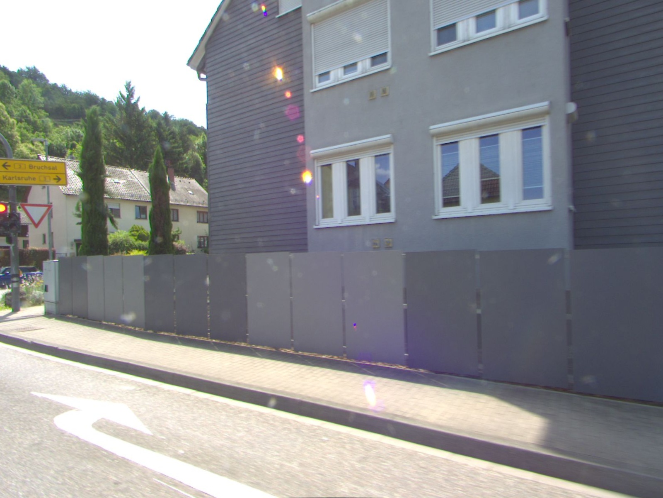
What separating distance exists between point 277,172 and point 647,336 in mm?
8277

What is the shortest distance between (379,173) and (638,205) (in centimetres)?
416

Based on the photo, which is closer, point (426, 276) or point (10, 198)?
point (426, 276)

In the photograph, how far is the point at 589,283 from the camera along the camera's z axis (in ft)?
13.4

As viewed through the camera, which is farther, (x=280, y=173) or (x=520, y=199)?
(x=280, y=173)

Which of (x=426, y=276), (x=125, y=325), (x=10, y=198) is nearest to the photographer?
(x=426, y=276)

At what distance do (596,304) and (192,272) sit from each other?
607 centimetres

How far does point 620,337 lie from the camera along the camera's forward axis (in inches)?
155

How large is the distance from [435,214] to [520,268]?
255 centimetres

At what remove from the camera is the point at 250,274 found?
650 centimetres

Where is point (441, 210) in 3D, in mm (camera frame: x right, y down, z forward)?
(1843, -622, 6858)

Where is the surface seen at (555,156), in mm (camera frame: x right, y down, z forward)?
(3209, -1277, 5847)

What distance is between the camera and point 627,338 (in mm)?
3893

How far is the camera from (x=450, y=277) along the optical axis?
15.8ft

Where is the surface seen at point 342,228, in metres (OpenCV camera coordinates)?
(0.20, -0.39, 7.87)

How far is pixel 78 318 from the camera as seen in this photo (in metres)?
9.53

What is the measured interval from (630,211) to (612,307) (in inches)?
127

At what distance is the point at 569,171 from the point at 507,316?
2646 mm

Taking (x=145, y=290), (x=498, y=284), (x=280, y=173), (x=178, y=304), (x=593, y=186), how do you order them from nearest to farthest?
1. (x=498, y=284)
2. (x=593, y=186)
3. (x=178, y=304)
4. (x=145, y=290)
5. (x=280, y=173)

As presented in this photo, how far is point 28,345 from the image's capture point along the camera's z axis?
23.7ft

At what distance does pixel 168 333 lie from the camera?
769 cm

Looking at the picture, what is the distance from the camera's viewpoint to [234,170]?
441 inches

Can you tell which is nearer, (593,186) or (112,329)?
(593,186)
